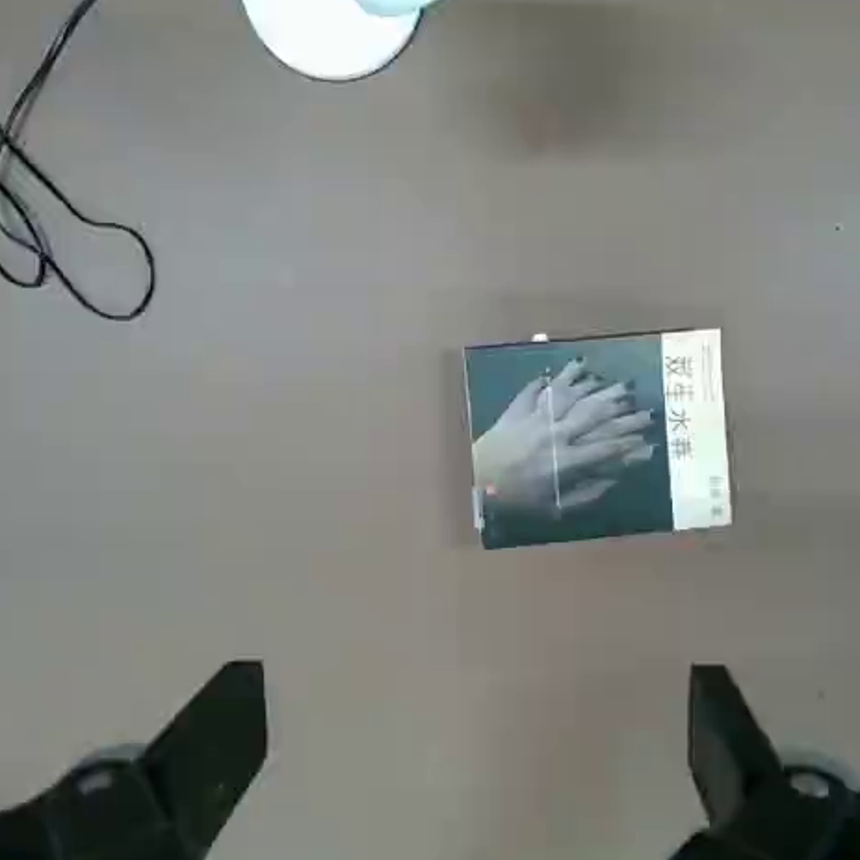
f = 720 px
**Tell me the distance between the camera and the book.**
About 59cm from the camera.

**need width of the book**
21cm

